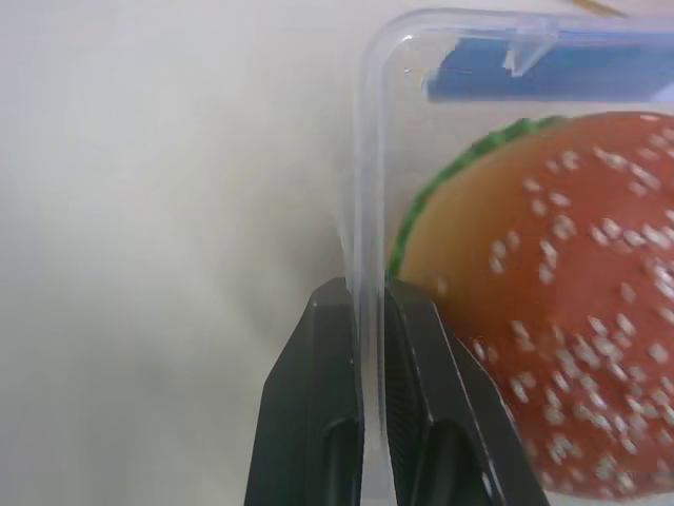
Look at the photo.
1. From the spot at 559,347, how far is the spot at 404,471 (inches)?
1.3 inches.
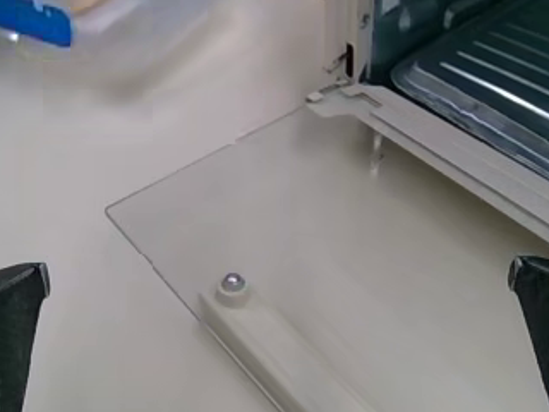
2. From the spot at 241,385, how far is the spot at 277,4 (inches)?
11.6 inches.
